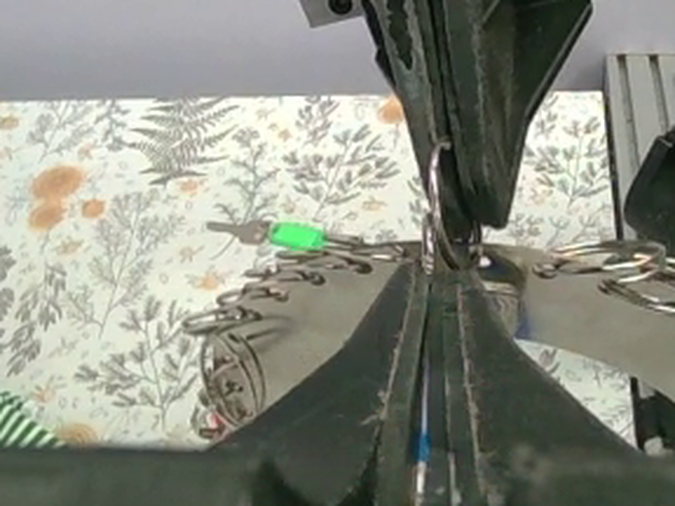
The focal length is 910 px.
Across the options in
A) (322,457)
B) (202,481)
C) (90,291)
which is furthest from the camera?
(90,291)

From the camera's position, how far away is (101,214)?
788 mm

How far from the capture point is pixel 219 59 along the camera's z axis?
2.984ft

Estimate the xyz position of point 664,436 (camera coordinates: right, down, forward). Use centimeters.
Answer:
(20.7, 11.6, 56.6)

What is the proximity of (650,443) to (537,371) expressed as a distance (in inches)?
20.18

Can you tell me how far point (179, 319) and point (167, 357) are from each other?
0.034 metres

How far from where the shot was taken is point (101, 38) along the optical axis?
2.994 feet

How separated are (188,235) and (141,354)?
4.65 inches

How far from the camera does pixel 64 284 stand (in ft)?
2.418

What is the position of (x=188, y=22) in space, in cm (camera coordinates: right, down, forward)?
(-14.2, -22.3, 88.2)

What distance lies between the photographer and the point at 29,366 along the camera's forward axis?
68.5 centimetres

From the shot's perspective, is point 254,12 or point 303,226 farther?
point 254,12

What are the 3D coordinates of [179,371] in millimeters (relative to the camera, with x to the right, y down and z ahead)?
(-108, 81, 660)

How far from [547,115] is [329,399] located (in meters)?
0.740

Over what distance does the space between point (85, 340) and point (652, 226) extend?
0.411 metres

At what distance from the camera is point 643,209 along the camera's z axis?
541 millimetres

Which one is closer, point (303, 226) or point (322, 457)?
point (322, 457)

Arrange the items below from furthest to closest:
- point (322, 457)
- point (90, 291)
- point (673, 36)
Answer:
point (673, 36) → point (90, 291) → point (322, 457)

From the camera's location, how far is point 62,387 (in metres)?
0.667

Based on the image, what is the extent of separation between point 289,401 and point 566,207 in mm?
649

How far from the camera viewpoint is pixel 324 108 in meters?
0.844

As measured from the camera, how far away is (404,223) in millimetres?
726

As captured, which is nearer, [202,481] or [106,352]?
[202,481]
